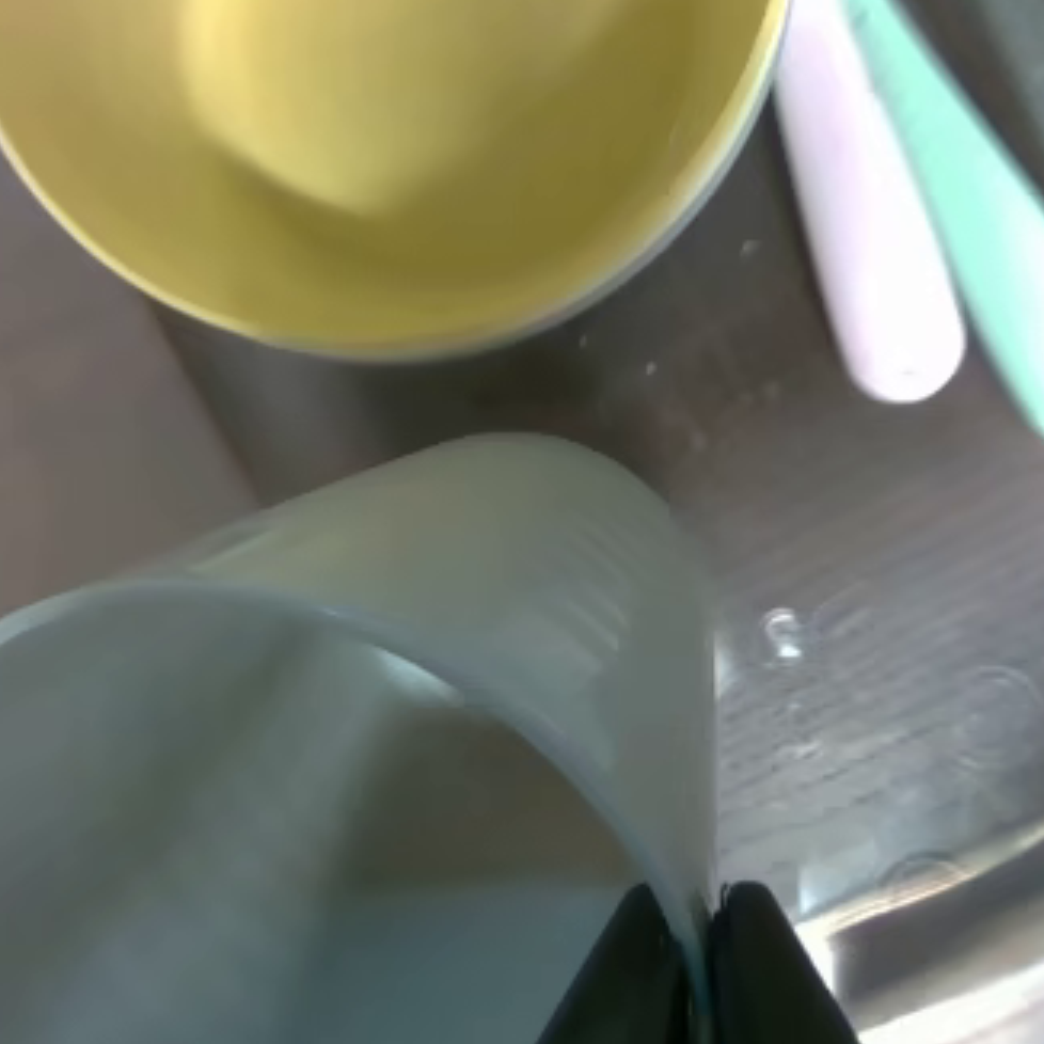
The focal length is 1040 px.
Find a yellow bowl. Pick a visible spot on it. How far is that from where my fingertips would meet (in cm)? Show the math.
Where the fingertips would meet: pixel (665, 937), depth ~ 9.5 cm
Yellow bowl: pixel (373, 168), depth ~ 18.3 cm
Ahead = object depth - fingertip depth = 18.3 - 9.5 = 8.8 cm
Right of the fingertips ~ -5.3 cm
Down from the fingertips ~ -10.5 cm
Total distance = sqrt(ahead**2 + right**2 + down**2) = sqrt(8.8**2 + (-5.3)**2 + (-10.5)**2) = 14.7 cm
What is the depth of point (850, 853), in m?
0.21
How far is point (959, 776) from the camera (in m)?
0.21
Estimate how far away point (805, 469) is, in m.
0.20
